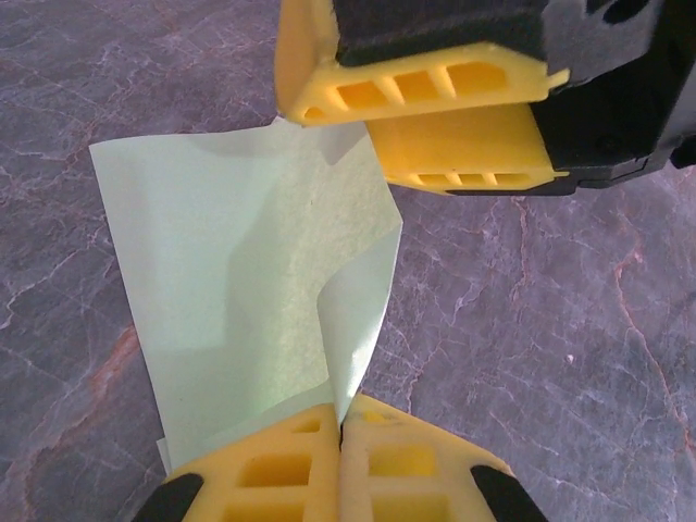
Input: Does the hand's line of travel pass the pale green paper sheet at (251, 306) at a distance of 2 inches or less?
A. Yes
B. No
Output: A.
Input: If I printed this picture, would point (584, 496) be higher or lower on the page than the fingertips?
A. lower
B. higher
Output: A.
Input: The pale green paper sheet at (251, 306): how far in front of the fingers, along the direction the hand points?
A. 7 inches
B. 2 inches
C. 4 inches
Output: B.
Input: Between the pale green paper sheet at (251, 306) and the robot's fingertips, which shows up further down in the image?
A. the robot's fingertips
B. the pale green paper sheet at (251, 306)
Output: A.
